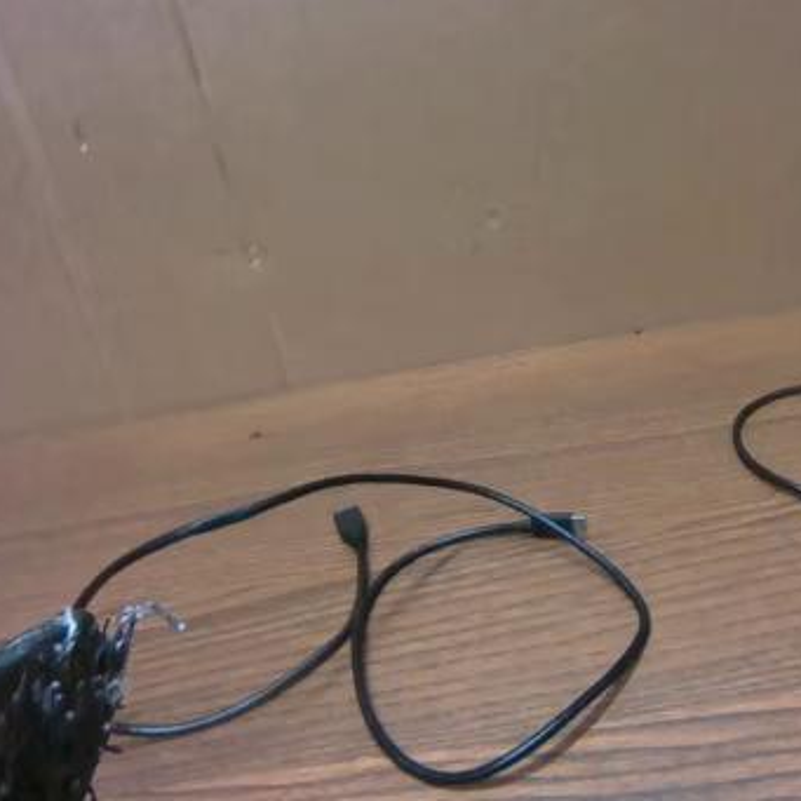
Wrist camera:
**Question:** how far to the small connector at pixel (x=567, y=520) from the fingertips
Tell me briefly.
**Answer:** Around 31.9 centimetres, I'd say.

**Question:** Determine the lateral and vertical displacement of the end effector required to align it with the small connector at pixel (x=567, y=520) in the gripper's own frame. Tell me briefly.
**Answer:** Move the gripper 3.2 centimetres right and 17.0 centimetres down.

